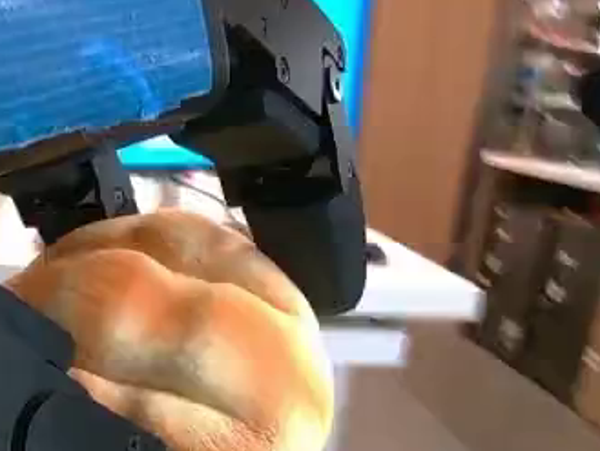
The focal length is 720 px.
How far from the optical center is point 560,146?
3.15 metres

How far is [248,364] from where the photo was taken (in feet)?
0.44

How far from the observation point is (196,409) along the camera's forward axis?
12.8 cm

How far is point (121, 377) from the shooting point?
12.3 centimetres

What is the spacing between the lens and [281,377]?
13.9cm

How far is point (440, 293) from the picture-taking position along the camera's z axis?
46.53 inches

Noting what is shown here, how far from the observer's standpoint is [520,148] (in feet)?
10.77

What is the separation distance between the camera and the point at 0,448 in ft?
0.28

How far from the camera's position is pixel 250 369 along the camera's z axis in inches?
5.29
